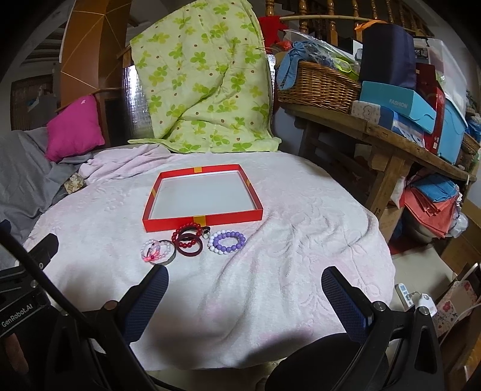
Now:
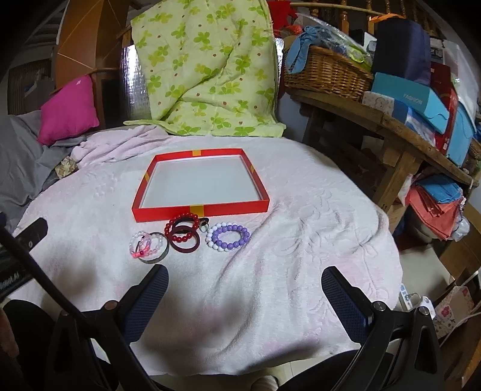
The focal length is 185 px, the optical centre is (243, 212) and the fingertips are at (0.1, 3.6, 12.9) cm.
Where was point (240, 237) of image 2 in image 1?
[237, 241]
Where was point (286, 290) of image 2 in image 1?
[279, 286]
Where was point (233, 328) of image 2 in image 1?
[232, 319]
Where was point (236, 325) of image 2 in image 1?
[235, 316]
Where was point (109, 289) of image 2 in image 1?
[123, 288]
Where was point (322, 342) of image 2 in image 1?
[316, 334]
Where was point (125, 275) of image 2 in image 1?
[138, 277]
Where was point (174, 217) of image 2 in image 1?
[180, 227]
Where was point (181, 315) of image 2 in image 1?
[187, 309]
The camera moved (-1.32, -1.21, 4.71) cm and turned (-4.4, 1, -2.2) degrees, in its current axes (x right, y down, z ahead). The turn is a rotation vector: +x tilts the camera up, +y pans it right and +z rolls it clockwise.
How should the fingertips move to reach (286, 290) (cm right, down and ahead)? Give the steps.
Same point in image 1: (279, 286)
Lens distortion: too large to triangulate
Depth ≈ 24.4 cm
Right of the camera ≈ 6.2 cm
Down from the camera ≈ 11.3 cm
Offset = (right, down, depth) − fingertips = (6.2, 11.3, 24.4) − (0.1, 3.6, 12.9) = (6.1, 7.7, 11.5) cm
Would the fingertips close on that exact spot? no
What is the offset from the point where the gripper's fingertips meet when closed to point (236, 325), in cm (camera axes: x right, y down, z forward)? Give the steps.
Same point in image 1: (235, 316)
Lens distortion: too large to triangulate
Depth ≈ 20.7 cm
Right of the camera ≈ -0.9 cm
Down from the camera ≈ 14.7 cm
Offset = (right, down, depth) − fingertips = (-0.9, 14.7, 20.7) − (0.1, 3.6, 12.9) = (-1.0, 11.1, 7.8) cm
Would the fingertips close on that exact spot? no
